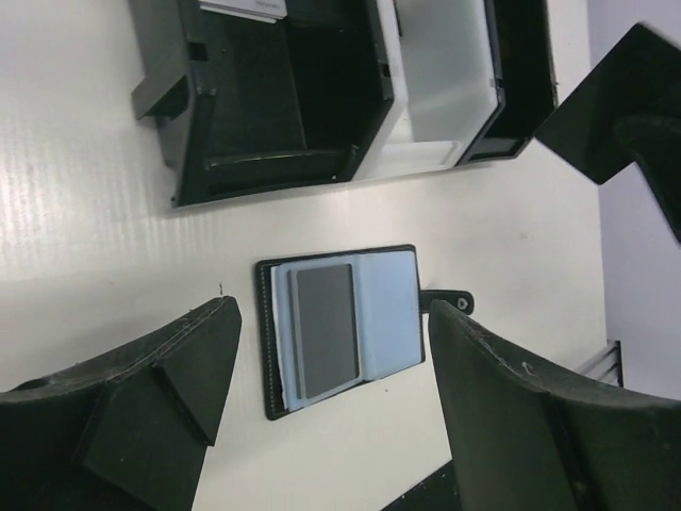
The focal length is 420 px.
**Question:** Distance of the grey credit card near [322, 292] from the gripper fingertips in m?
**Answer:** 0.142

